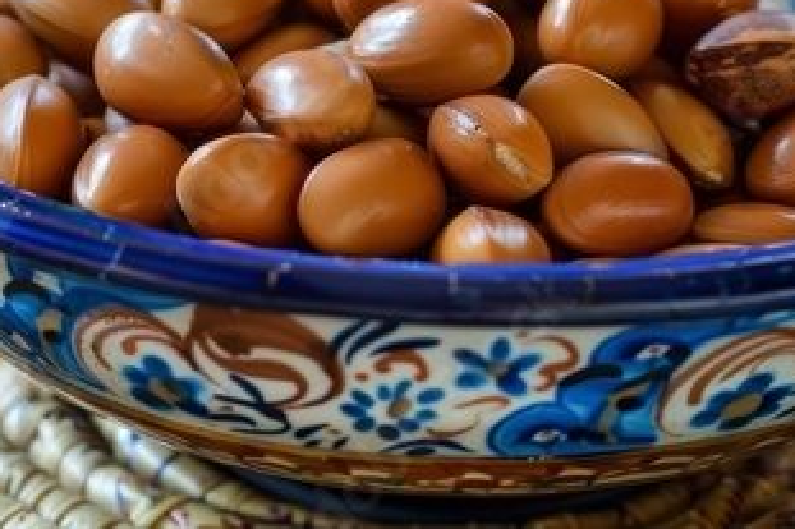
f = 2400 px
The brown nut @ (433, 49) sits 36 centimeters from the camera.
